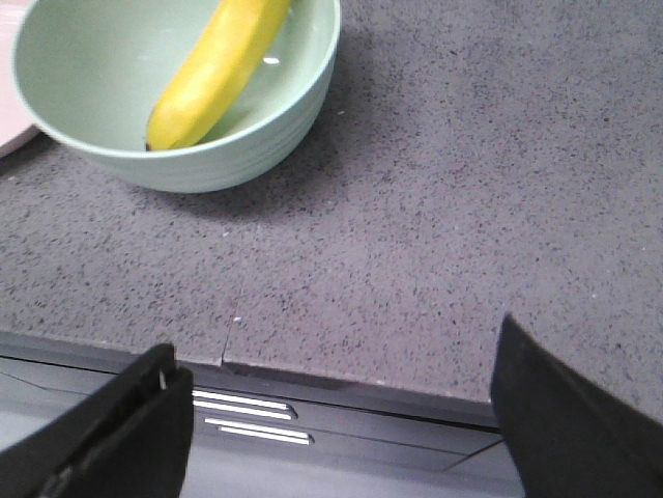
Rotating the image by a full turn, which half holds the bowl at x=95, y=61, left or right?
left
Would the test x < width / 2 evaluate to true for the bowl at x=95, y=61?
yes
With pixel x growing to the right, is the gripper's x-coordinate smaller or larger than the plump bright-yellow banana at x=242, y=28's in the camera image?
larger
